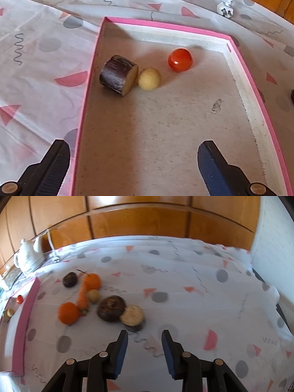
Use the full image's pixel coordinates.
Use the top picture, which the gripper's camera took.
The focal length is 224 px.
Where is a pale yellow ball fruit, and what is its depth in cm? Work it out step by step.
Pixel: (149, 78)
Edge pixels: (137, 79), (161, 79)
Size in pixels = 161 - 137 = 24 px
True size ~ 2.4 cm
Depth = focal length * true size / size in pixels = 224 * 2.4 / 24 = 22.4 cm
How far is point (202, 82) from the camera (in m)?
0.26
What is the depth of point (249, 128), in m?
0.23
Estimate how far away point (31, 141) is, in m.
0.18
